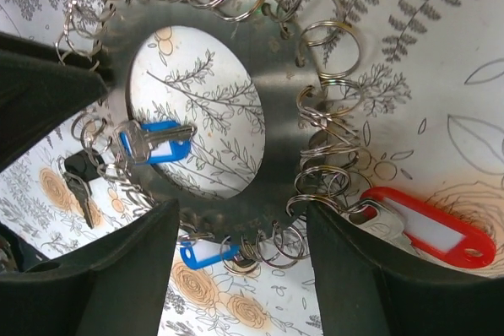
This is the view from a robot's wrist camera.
The lateral move that lines the hand up with the red-tagged key seen at [449, 239] is 7.9 centimetres to the right.
Measured left/right from the fingertips, the blue tag seen at [170, 151] sits 3.8 centimetres to the left.
The left/right gap between the gripper fingers and the blue-tagged key seen at [149, 143] measures 5.0 centimetres to the left.
